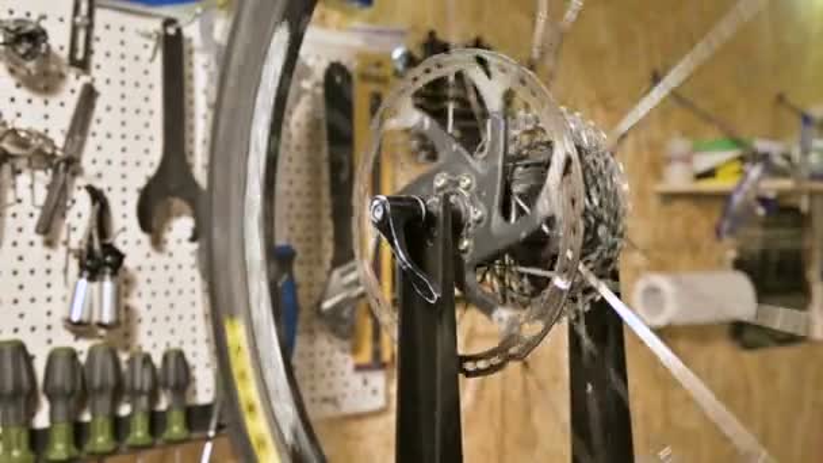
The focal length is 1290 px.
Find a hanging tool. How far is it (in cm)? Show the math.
Pixel: (341, 203)
Endpoints: (339, 62), (341, 336)
Size in the image = √((341 − 339)² + (336 − 62)²) = 274 px
Physical size ≈ 25.5 cm
Depth = focal length × physical size ÷ size in the image = 1290 × 25.5 ÷ 274 = 120.1 cm
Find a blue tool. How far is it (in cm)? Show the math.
Pixel: (287, 298)
Endpoints: (284, 245), (290, 358)
Size in the image = √((290 − 284)² + (358 − 245)²) = 113 px
Physical size ≈ 9.9 cm
Depth = focal length × physical size ÷ size in the image = 1290 × 9.9 ÷ 113 = 113.0 cm
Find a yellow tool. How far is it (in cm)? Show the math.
Pixel: (366, 107)
Endpoints: (368, 53), (374, 367)
Size in the image = √((374 − 368)² + (367 − 53)²) = 314 px
Physical size ≈ 29.8 cm
Depth = focal length × physical size ÷ size in the image = 1290 × 29.8 ÷ 314 = 122.4 cm
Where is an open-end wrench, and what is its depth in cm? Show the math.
Pixel: (172, 144)
Endpoints: (153, 233), (175, 22)
Size in the image = √((175 − 153)² + (233 − 22)²) = 212 px
Physical size ≈ 18.4 cm
Depth = focal length × physical size ÷ size in the image = 1290 × 18.4 ÷ 212 = 112.0 cm
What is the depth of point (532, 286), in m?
0.828
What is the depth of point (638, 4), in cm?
95.7
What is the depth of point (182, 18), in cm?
113.3
